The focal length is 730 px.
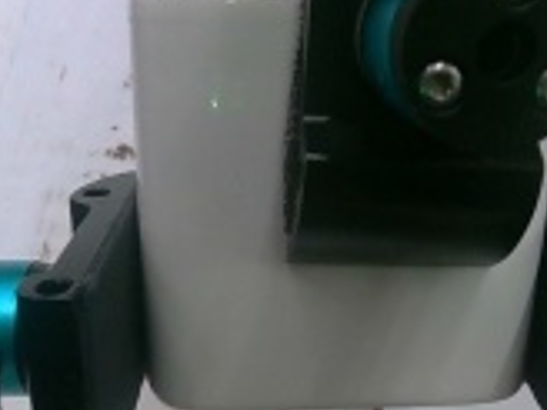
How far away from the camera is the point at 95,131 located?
0.988 feet

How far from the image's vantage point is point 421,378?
0.09 metres

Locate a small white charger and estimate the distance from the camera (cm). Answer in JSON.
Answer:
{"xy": [225, 221], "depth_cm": 8.9}

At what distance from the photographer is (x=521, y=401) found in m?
0.26

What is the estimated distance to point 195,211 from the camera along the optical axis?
8.9 cm

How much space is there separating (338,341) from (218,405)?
0.059ft

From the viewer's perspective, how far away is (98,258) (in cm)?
8.2

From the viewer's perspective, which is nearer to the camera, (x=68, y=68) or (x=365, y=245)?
(x=365, y=245)

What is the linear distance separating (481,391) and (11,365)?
0.191 ft

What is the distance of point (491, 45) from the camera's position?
0.07 meters

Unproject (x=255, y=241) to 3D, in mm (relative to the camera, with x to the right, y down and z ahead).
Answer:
(-2, 5, 89)

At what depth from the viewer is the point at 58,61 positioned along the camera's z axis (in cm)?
31.2

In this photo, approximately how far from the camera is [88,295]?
0.247ft

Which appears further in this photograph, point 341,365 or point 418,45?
point 341,365

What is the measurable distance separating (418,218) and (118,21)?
0.26 meters

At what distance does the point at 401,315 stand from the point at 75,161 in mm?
232

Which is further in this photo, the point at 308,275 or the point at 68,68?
the point at 68,68

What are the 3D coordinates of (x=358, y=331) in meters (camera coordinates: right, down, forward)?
(0.011, 0.016, 0.091)
